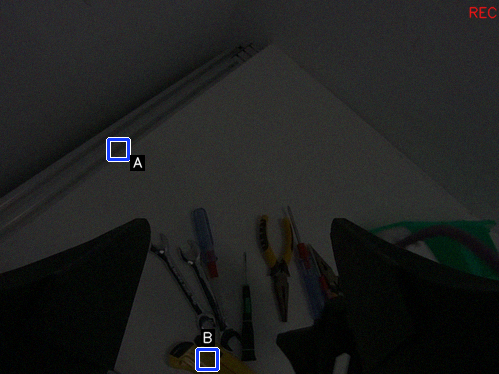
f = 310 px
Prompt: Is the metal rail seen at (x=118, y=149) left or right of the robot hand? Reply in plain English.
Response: With the gripper as reference, the metal rail seen at (x=118, y=149) sits to the left.

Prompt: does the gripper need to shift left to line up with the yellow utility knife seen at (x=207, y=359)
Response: Yes

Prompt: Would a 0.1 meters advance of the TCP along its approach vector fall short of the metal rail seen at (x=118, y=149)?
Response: Yes

